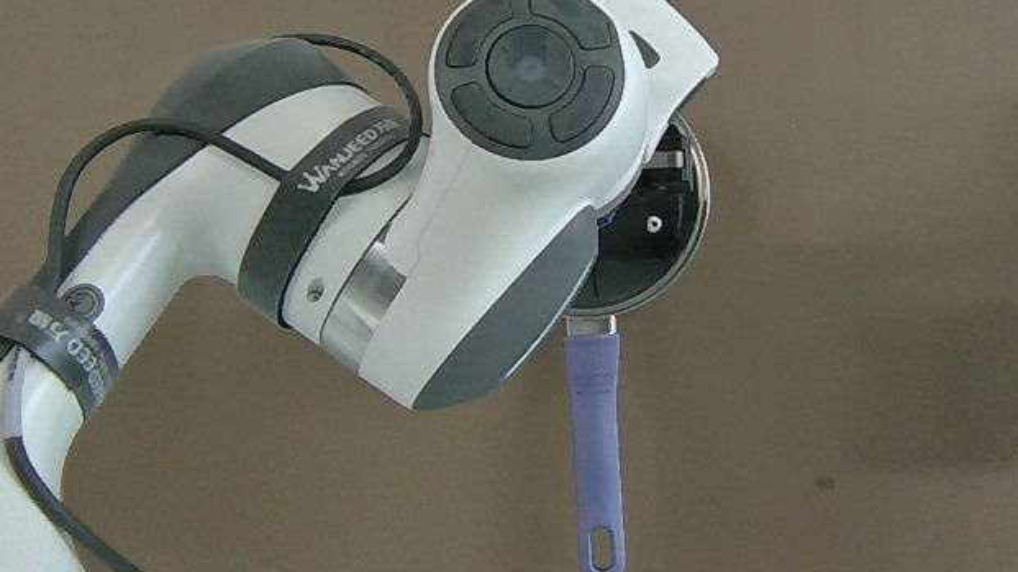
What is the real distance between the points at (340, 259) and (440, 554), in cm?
48.3
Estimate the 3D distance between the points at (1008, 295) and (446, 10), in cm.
49.4
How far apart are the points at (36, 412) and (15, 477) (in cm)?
2.5
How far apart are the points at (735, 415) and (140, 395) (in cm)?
45.1
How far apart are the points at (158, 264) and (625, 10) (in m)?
0.253
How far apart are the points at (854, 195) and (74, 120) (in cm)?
61.2
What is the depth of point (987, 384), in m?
0.862
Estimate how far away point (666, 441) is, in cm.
85.3
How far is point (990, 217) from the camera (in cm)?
88.3
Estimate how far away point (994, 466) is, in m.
0.854
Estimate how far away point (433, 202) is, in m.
0.419
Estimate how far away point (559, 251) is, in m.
0.449
